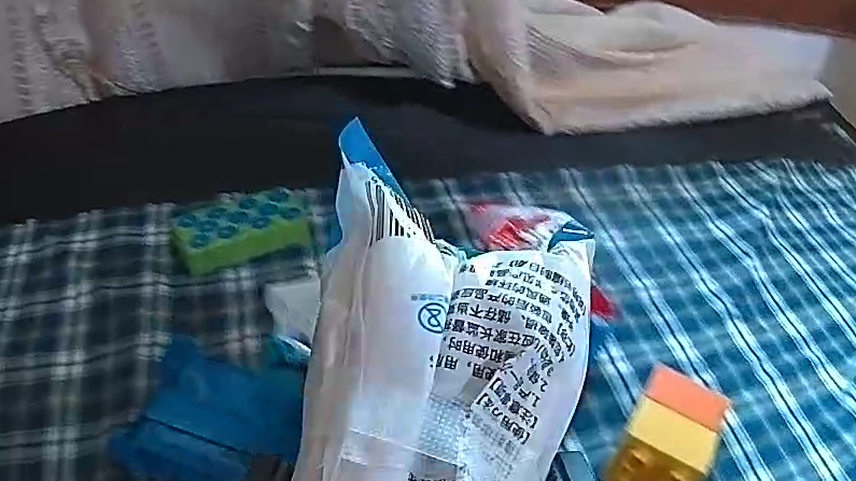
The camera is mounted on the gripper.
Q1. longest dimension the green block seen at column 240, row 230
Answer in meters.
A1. Around 0.066 m, longest side.

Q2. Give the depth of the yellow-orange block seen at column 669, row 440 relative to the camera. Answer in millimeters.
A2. Maybe 212 mm.

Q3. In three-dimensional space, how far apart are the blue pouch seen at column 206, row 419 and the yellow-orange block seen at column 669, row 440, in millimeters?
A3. It comes to 155 mm.

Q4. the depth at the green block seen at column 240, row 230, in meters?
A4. 0.294 m, roughly.

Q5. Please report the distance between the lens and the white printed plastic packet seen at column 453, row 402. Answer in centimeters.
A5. That's 10.3 cm.

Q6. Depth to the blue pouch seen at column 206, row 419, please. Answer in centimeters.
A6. That's 21.0 cm.

